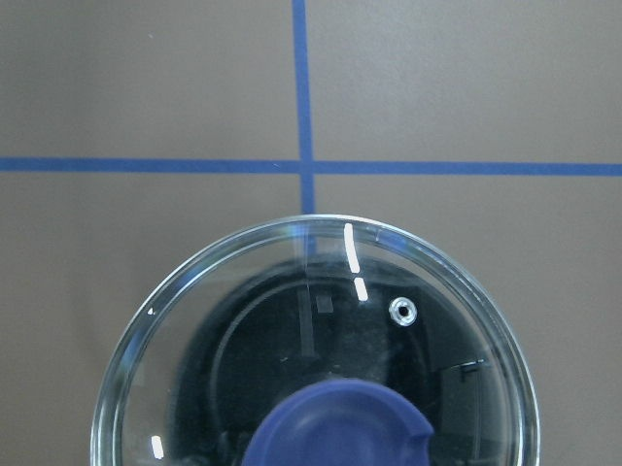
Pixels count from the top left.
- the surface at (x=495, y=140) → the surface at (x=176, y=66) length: 9.7 inches
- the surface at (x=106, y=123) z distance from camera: 12.5 inches
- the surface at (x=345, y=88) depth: 13.4 inches
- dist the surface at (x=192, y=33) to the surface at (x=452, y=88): 7.9 inches
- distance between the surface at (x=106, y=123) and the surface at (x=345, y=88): 6.9 inches
